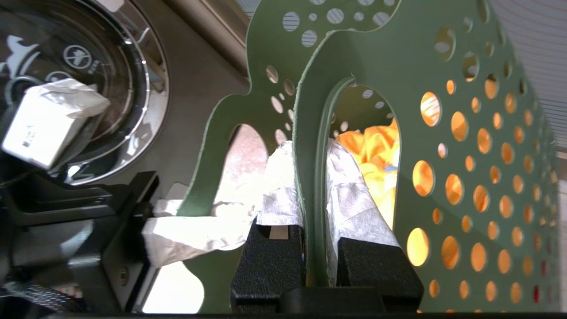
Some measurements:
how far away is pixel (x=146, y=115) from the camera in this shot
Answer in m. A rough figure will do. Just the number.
0.87
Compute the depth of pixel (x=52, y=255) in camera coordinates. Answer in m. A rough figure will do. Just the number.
0.17
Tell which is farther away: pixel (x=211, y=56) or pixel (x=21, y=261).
pixel (x=211, y=56)
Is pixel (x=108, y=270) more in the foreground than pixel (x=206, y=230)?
Yes.
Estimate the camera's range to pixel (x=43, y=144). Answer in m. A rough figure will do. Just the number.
0.15
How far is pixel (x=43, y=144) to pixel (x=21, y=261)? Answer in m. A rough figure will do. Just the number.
0.07
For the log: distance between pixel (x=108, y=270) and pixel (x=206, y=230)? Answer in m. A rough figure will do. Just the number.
0.06
